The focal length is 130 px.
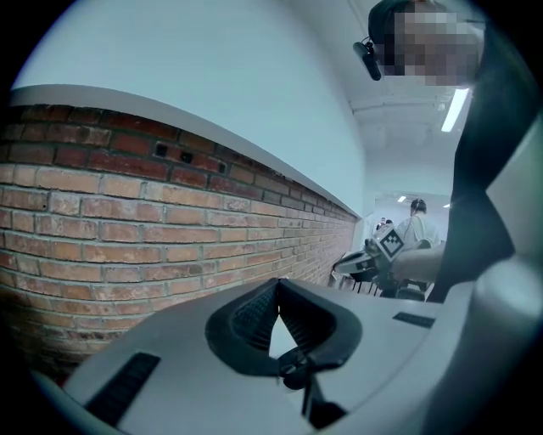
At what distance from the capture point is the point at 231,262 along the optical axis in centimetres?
47.7

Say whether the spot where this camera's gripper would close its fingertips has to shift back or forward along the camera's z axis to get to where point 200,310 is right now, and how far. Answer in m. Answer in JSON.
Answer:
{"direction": "back", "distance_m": 0.052}

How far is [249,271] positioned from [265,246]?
0.141 m

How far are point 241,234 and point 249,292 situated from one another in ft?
1.418

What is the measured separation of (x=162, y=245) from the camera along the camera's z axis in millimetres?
299

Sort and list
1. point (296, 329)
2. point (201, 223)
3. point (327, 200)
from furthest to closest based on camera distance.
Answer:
point (327, 200), point (201, 223), point (296, 329)

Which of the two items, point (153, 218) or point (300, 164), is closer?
point (153, 218)

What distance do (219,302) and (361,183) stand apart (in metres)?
2.440

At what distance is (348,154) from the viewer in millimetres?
1097

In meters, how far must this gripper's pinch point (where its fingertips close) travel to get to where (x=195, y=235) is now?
0.365

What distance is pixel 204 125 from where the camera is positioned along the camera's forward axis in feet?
0.803

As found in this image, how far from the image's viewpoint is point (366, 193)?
7.978ft

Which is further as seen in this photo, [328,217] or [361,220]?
[361,220]

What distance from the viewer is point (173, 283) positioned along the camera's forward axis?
32.1 cm

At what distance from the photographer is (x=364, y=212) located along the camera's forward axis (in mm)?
2444

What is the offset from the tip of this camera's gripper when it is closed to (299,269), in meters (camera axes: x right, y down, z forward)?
(0.185, 0.337, 0.778)

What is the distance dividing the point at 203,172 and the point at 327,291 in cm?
43.2

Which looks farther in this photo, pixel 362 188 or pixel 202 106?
pixel 362 188

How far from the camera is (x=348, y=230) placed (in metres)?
2.024

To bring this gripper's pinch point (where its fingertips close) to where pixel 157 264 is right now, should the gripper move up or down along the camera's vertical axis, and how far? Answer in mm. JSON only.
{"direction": "down", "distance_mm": 88}

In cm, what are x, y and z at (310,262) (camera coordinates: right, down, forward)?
(31.2, 38.8, 101.0)

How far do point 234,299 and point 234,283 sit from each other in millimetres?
498

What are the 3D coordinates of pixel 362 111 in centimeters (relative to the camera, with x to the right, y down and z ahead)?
(123.9, -144.4, 124.7)

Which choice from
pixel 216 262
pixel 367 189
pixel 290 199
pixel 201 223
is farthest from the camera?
pixel 367 189

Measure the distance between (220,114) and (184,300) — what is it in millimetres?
570

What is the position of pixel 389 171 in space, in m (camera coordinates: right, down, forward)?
(2.558, -0.997, 2.156)

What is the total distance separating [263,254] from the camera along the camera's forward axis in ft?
1.977
